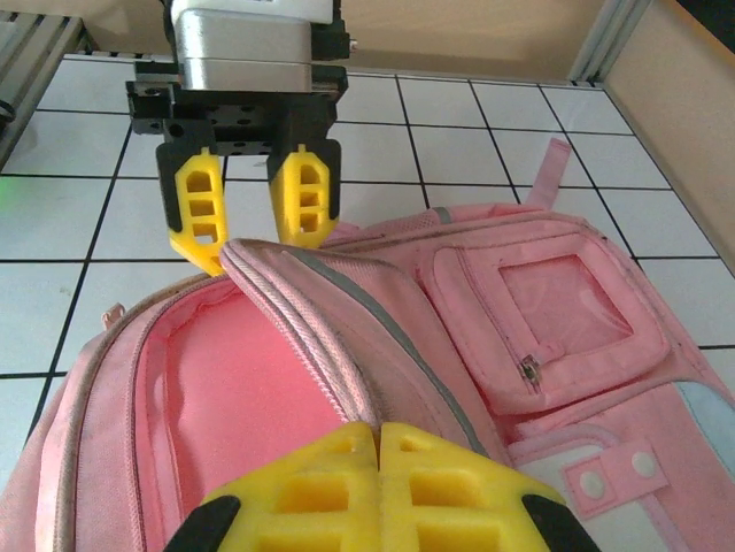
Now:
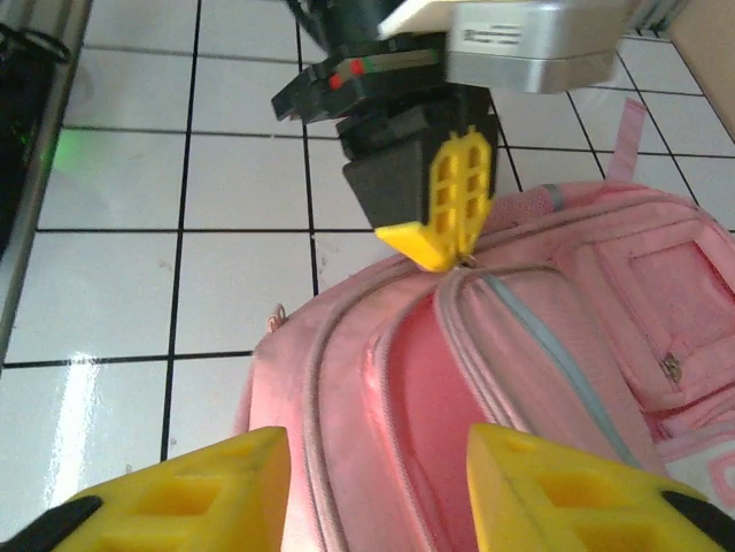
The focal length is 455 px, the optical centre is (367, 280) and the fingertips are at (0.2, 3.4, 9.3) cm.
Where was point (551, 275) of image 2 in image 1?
[384, 266]
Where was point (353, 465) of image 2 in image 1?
[109, 439]
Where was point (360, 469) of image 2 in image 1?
[115, 445]
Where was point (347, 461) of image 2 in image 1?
[104, 435]
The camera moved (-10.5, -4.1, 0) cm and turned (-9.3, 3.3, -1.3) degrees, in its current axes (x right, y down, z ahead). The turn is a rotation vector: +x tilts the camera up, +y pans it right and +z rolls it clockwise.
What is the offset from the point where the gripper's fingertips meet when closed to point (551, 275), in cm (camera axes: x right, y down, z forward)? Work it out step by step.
Same point in image 1: (384, 266)
Lens distortion: small
With the camera's turn undone = (384, 266) rotated by (9.3, -3.3, 1.3) degrees = (359, 191)
Parallax in x = 359 - 551 = -192 px
Pixels from centre = 359 - 367 = -8 px
Depth = (focal length * move right - pixels from centre * move ahead) / parallax = (455 * (-10.5) - (-8) * 0) / (-192) = (-4777.5 - 0) / (-192) = -4777.5 / (-192) = 24.9 cm
Right of the camera = (x - centre x) * depth / focal length = (551 - 367) * 24.9 / 455 = 10.1 cm
Down from the camera = (y - centre y) * depth / focal length = (275 - 280) * 24.9 / 455 = -0.3 cm
Offset = (right, down, depth) - fingertips = (10.1, -0.3, 24.9) - (0.2, 3.4, 9.3) = (9.9, -3.7, 15.6) cm
If I closed now, would that point be between the fingertips? no
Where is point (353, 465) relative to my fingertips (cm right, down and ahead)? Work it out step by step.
Same point in image 1: (109, 439)
Lens distortion: small
With the camera's turn undone = (109, 439) rotated by (9.3, -3.3, 1.3) degrees = (82, 358)
Parallax in x = 82 - 353 = -271 px
Pixels from centre = 82 - 367 = -285 px
Depth = (focal length * move right - pixels from centre * move ahead) / parallax = (455 * (-10.5) - (-285) * 0) / (-271) = (-4777.5 - 0) / (-271) = -4777.5 / (-271) = 17.6 cm
Right of the camera = (x - centre x) * depth / focal length = (353 - 367) * 17.6 / 455 = -0.5 cm
Down from the camera = (y - centre y) * depth / focal length = (465 - 280) * 17.6 / 455 = 7.2 cm
Offset = (right, down, depth) - fingertips = (-0.5, 7.2, 17.6) - (0.2, 3.4, 9.3) = (-0.7, 3.8, 8.3) cm
If I closed now, would that point be between the fingertips? no
